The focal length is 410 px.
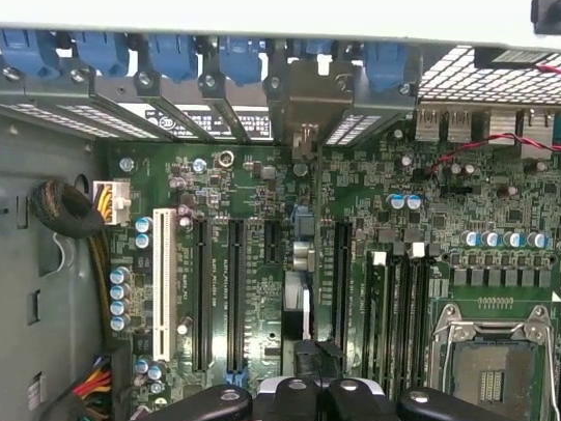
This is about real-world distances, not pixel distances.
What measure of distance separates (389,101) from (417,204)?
120 millimetres

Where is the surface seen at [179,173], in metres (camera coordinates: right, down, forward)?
(-0.058, -0.021, 0.240)

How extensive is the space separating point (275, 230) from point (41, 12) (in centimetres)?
16.5

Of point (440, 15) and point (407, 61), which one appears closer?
point (440, 15)

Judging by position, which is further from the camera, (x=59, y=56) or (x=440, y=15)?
(x=59, y=56)

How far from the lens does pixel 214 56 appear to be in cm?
12.5

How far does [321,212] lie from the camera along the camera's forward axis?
23.7 cm

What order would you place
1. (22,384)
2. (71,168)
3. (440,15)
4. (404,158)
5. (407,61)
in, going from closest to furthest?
1. (440,15)
2. (407,61)
3. (22,384)
4. (71,168)
5. (404,158)

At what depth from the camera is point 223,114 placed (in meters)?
0.158

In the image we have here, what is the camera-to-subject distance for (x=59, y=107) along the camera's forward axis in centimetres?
14.7

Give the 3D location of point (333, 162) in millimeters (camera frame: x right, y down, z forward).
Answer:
(31, -28, 239)

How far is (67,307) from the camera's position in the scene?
21.0 centimetres

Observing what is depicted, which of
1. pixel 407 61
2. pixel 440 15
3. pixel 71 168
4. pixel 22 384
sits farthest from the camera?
pixel 71 168

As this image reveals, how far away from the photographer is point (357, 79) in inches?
4.98

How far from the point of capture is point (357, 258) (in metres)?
0.240

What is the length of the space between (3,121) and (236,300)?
143 mm

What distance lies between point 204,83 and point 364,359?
7.33 inches

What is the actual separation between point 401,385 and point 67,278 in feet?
0.649

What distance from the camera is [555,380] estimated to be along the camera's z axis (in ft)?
0.788

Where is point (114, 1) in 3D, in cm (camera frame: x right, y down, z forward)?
(-3.5, -4.4, 8.8)

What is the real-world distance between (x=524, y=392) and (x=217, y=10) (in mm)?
272

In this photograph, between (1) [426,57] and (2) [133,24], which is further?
(1) [426,57]

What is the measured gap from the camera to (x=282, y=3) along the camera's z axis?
0.288 feet
